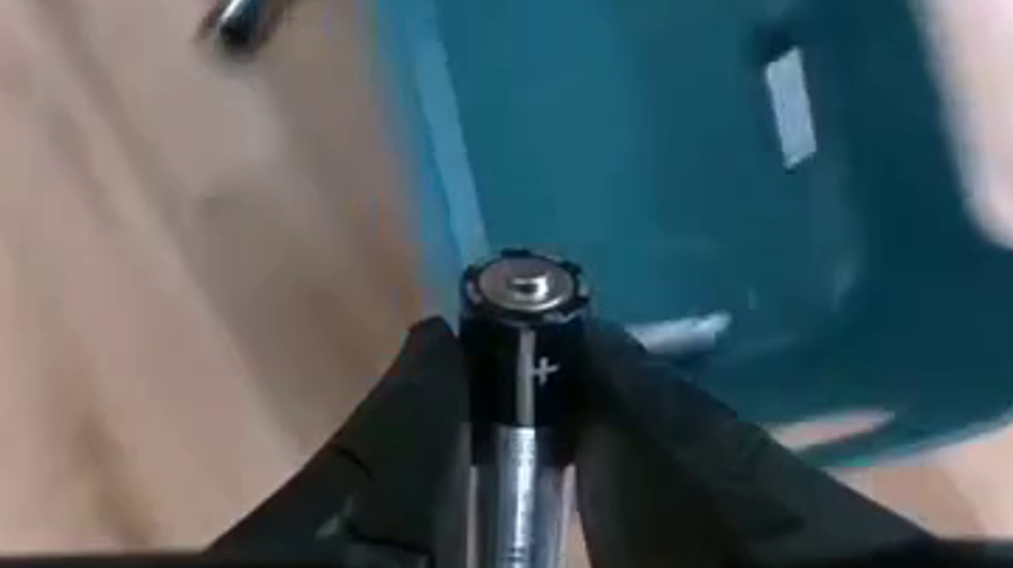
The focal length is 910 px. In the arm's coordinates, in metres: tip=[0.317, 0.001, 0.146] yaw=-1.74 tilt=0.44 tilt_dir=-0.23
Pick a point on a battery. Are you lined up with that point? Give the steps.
Battery: pixel (521, 440)
Going straight down, the gripper lands at: (529, 367)
Gap right in the picture: about -0.002 m
Gap up in the picture: about -0.006 m
Picture right, in the arm's axes = (cos(yaw), sin(yaw)) = (cos(-1.74), sin(-1.74)) = (-0.168, -0.986)
Picture up, in the arm's axes = (-sin(yaw), cos(yaw)) = (0.986, -0.168)
Move = gap right * picture right + gap up * picture up = -0.002 * (-0.168, -0.986) + (-0.006) * (0.986, -0.168) = (-0.006, 0.003) m
Target = tip + move = (0.317, 0.001) + (-0.006, 0.003) = (0.311, 0.004) m
Length of the move = sqrt((-0.006)^2 + 0.003^2) = 0.007 m
Lined up (within 0.02 m)? 0.007 < 0.02, so yes
